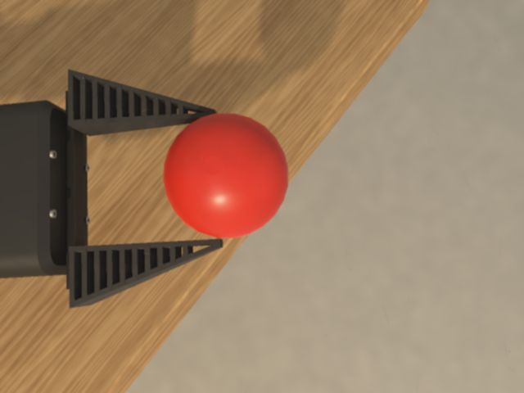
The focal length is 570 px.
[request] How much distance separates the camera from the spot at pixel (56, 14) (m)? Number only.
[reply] 0.600
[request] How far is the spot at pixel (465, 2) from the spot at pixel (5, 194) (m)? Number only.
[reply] 1.548
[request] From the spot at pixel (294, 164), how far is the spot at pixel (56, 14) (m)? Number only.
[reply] 0.313
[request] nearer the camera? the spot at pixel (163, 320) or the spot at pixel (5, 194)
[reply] spot at pixel (5, 194)
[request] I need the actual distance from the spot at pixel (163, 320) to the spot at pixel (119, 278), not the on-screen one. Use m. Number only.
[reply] 0.124
